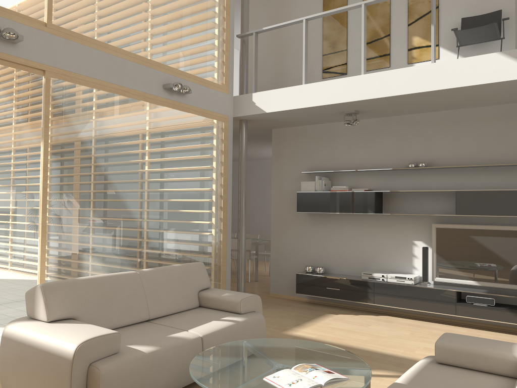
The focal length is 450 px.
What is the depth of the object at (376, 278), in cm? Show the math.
Opposite edges: (361, 276), (387, 279)
Physical size: about 35.0 cm
Apparent size = sqrt((387 - 361)^2 + (279 - 276)^2) = 26 px
Distance = focal length * physical size / apparent size = 450 * 35.0 / 26 = 605.8 cm
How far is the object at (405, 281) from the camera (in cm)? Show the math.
Opposite edges: (387, 281), (419, 281)
Physical size: about 42.6 cm
Apparent size = 419 - 387 = 32 px
Distance = focal length * physical size / apparent size = 450 * 42.6 / 32 = 599.1 cm
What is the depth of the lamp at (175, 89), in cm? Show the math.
Opposite edges: (163, 84), (191, 90)
Physical size: about 34.5 cm
Apparent size = sqrt((191 - 163)^2 + (90 - 84)^2) = 29 px
Distance = focal length * physical size / apparent size = 450 * 34.5 / 29 = 535.3 cm
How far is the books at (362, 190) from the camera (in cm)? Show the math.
Opposite edges: (352, 190), (373, 190)
Physical size: about 29.5 cm
Apparent size = 373 - 352 = 21 px
Distance = focal length * physical size / apparent size = 450 * 29.5 / 21 = 632.1 cm
